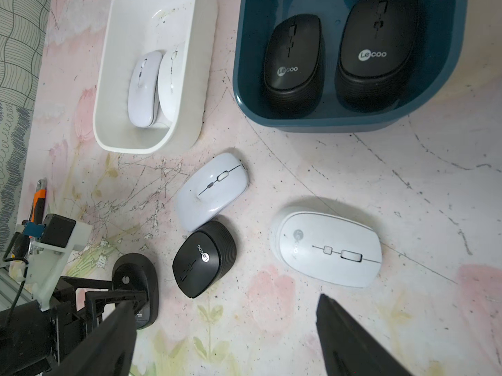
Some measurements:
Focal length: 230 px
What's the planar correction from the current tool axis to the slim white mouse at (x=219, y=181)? left by 0.7 centimetres, down by 3.3 centimetres
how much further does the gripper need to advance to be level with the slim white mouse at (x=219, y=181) about 18.1 centimetres
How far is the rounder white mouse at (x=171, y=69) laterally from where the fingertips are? left by 7.4 centimetres
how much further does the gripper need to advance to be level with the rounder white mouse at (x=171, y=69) about 28.0 centimetres
